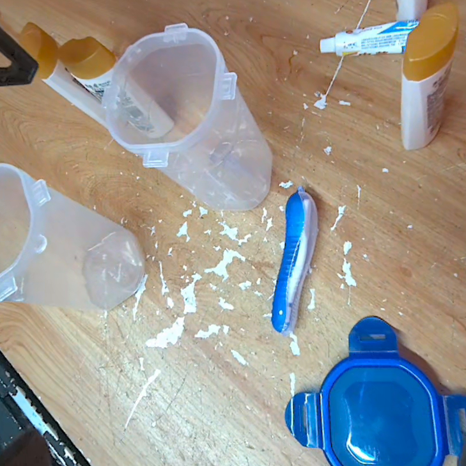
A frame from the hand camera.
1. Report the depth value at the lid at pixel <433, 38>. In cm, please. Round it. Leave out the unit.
24
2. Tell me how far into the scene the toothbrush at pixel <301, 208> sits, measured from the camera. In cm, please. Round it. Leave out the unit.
34
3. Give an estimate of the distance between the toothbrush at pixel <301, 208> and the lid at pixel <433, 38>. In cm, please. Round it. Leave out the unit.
15
